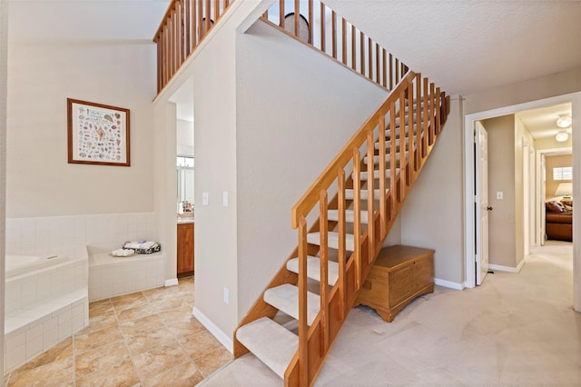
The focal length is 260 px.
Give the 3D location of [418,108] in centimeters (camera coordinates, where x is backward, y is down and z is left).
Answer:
(-253, -81, -122)

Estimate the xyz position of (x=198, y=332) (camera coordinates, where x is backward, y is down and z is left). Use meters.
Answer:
(-2.22, 1.16, 0.77)

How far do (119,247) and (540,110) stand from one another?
19.6ft

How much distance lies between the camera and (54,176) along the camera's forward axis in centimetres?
300

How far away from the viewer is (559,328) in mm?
2139

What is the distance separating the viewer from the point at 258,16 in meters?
1.78

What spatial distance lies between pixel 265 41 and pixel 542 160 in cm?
725

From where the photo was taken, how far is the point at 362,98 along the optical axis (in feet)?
9.91

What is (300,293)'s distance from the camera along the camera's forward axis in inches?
57.6

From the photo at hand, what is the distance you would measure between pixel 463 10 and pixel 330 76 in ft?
3.90

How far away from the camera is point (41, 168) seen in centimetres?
292

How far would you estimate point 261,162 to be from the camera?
2023mm

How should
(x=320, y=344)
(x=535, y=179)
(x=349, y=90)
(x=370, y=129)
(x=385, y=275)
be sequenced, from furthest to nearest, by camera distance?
(x=535, y=179) > (x=349, y=90) > (x=385, y=275) > (x=370, y=129) > (x=320, y=344)

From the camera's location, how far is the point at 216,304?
2.17 meters

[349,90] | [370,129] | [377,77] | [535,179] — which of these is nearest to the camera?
[370,129]

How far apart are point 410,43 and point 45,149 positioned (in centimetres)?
381

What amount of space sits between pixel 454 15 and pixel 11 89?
4091mm

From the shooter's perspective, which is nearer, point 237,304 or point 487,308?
point 237,304

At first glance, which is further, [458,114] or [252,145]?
[458,114]

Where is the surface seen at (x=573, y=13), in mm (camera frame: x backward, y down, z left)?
(-1639, -1115, -1750)

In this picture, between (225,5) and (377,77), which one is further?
(377,77)

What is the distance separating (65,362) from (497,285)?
13.8ft

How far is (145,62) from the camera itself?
3.64m
